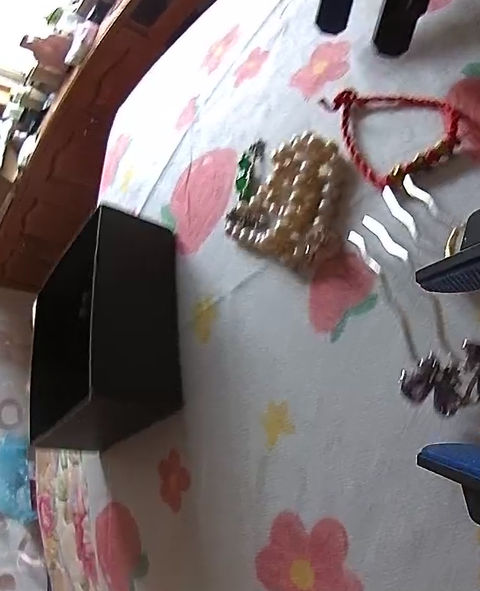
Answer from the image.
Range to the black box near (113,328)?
0.240 m
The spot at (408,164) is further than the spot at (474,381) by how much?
0.044 m
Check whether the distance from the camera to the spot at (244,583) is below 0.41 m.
yes
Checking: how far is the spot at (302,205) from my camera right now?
0.200 m
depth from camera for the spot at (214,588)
0.196 m
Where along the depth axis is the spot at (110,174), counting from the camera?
0.466 m
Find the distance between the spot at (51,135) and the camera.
1.509 m
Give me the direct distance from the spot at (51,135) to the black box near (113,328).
1.555 m
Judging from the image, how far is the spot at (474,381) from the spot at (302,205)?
0.111 m
